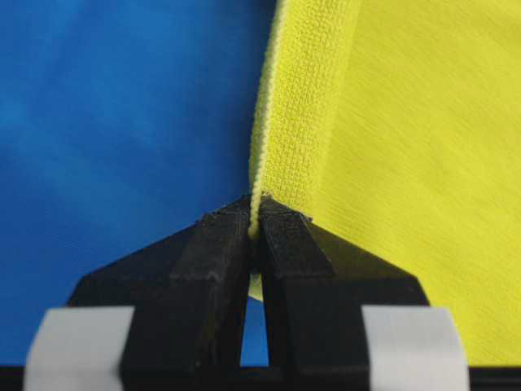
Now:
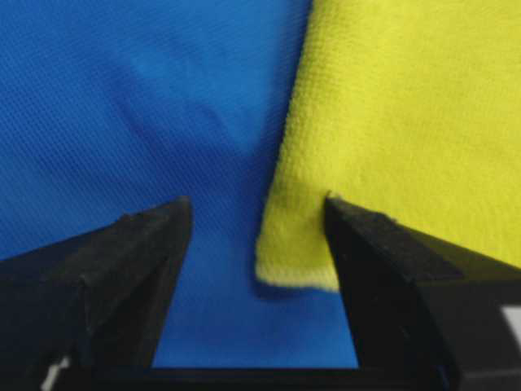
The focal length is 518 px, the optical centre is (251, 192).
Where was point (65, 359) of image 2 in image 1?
on the gripper
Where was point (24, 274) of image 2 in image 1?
on the gripper
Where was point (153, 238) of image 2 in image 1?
on the gripper
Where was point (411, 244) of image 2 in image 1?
on the gripper
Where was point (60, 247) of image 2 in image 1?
on the gripper
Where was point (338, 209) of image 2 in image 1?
on the gripper
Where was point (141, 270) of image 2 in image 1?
on the gripper
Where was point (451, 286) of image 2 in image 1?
on the gripper
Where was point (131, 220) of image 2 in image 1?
on the gripper
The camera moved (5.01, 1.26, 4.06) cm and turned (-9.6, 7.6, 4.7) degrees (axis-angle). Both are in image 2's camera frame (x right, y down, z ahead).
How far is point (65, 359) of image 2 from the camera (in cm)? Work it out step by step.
Match in image 1: it moves with the camera, so can't triangulate
Depth by eye ≈ 8.6 cm
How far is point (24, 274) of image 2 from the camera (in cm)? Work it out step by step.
Match in image 1: it moves with the camera, so can't triangulate
Depth by eye ≈ 9.4 cm
